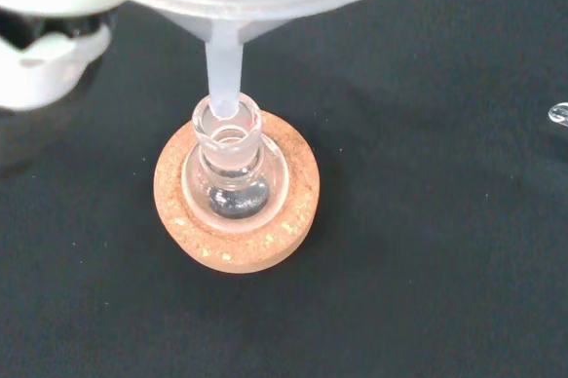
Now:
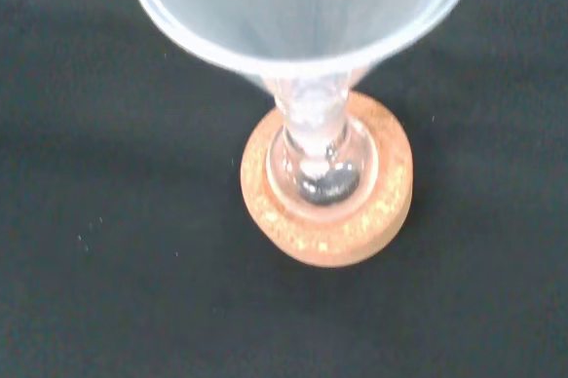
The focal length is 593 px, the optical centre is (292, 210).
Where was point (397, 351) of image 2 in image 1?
[279, 360]
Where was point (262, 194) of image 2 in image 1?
[174, 198]
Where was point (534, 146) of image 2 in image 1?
[424, 190]
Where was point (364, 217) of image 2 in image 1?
[269, 235]
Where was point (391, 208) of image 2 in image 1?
[294, 230]
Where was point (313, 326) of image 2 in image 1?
[204, 330]
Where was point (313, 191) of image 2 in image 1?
[223, 203]
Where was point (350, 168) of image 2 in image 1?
[261, 186]
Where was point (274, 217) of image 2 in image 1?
[182, 223]
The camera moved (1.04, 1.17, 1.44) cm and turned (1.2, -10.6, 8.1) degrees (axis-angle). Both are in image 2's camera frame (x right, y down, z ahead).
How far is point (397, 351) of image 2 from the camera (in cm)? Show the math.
Same point in image 1: (279, 360)
Lens distortion: small
Corrected for the turn = (279, 360) rotated by (-1.2, 10.6, -8.1) degrees = (412, 368)
Shift in y = 368 - 351 = 17 px
Pixels from centre = 368 - 210 = 158 px
Depth = (focal length * move down - pixels from centre * move ahead) / shift = (593 * 1.17 - 158 * 1.44) / 17 = (693.81 - 227.52) / 17 = 466.29 / 17 = 27.4 cm
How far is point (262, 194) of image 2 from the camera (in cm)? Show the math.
Same point in image 1: (174, 198)
Lens distortion: small
Corrected for the turn = (174, 198) rotated by (-1.2, 10.6, -8.1) degrees = (285, 219)
Shift in y = 219 - 194 = 25 px
Pixels from centre = 219 - 210 = 9 px
Depth = (focal length * move down - pixels from centre * move ahead) / shift = (593 * 1.17 - 9 * 1.44) / 25 = (693.81 - 12.96) / 25 = 680.85 / 25 = 27.2 cm
